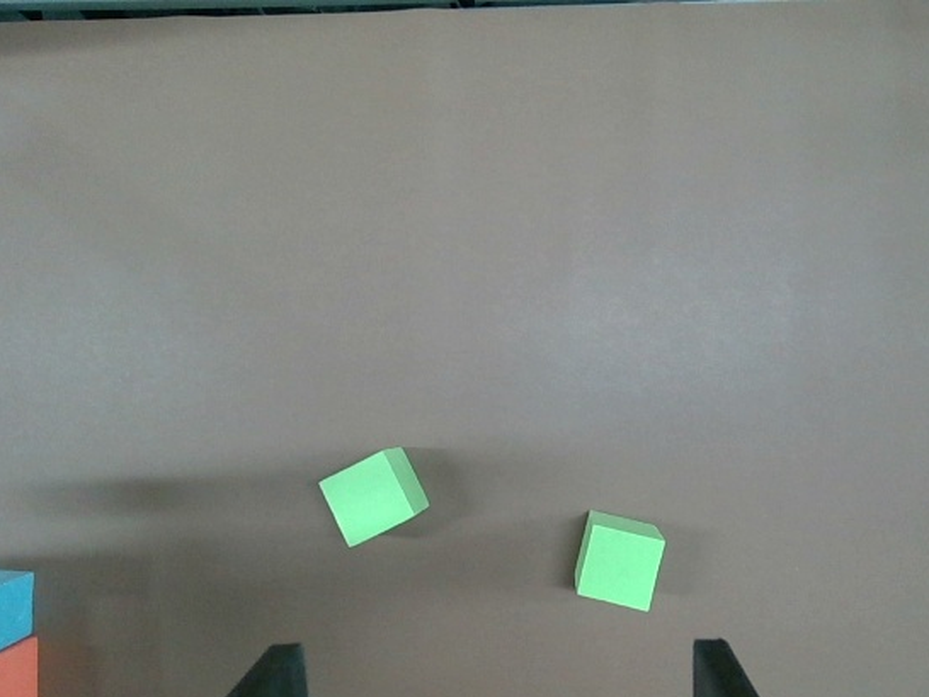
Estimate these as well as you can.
**From the fingertips, how far forward (along the gripper axis) is the cube at 618,565? A rough figure will do.**
About 36 centimeters

**If the gripper were to line up with the cube at 618,565, would it shift left or right?**
Right

